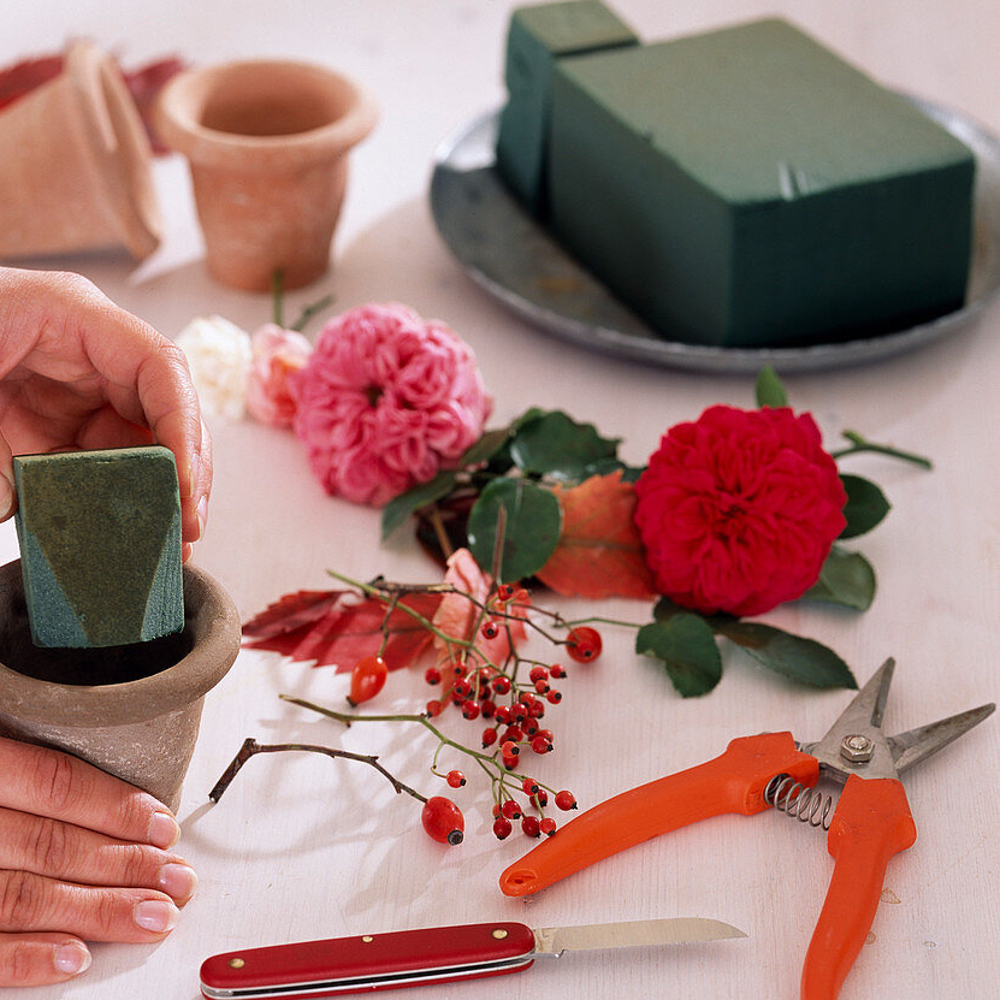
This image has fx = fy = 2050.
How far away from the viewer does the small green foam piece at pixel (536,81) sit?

82.1 centimeters

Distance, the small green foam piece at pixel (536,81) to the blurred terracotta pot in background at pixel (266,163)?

13.1 centimeters

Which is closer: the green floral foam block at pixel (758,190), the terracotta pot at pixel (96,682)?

The terracotta pot

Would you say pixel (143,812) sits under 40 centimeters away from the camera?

No

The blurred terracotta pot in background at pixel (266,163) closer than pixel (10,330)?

No

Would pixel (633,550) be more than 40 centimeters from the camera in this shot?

Yes

